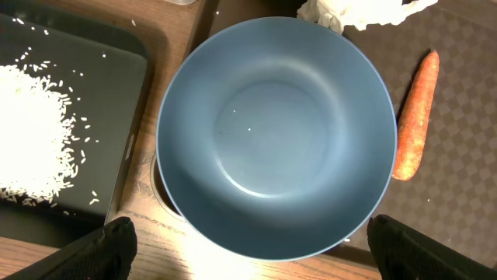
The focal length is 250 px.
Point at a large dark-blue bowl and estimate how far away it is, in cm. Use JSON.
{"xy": [276, 131], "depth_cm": 25.2}
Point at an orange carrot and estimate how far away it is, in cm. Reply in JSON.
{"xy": [415, 117], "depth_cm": 24.4}
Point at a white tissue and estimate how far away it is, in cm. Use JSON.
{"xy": [335, 14], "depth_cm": 23.5}
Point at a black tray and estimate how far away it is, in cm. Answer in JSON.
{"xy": [111, 86], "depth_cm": 23.6}
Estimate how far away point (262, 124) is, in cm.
25.1
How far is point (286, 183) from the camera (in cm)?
25.5
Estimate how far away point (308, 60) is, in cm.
23.6
